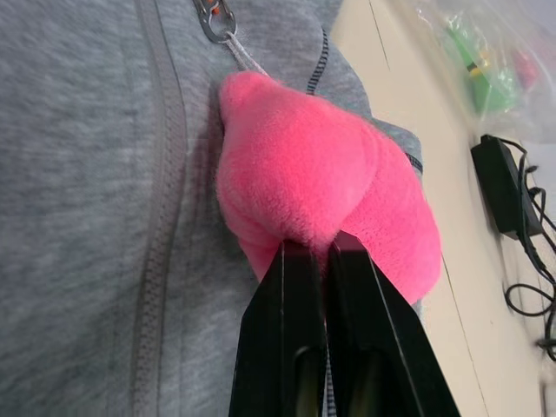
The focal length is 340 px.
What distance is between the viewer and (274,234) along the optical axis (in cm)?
8.4

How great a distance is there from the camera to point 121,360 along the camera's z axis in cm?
8.6

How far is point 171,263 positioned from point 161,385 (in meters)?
0.03

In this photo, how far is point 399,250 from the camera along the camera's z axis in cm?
10.6

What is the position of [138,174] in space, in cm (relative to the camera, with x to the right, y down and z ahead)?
(-3.8, -1.0, 9.6)

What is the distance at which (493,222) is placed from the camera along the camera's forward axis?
1.295ft

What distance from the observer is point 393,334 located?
2.41 inches

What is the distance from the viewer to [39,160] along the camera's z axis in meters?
0.08

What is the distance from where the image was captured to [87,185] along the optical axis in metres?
0.09

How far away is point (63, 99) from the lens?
87mm

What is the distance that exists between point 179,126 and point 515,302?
0.41m

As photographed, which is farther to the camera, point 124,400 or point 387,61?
point 387,61

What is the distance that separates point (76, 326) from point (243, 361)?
47 millimetres

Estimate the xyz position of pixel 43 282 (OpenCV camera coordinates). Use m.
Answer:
(-0.053, 0.017, 0.077)

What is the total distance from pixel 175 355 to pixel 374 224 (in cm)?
6.8

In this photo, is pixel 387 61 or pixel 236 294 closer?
pixel 236 294

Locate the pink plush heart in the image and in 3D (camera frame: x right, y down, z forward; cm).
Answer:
(322, 175), at (1.2, -0.8, 8.5)
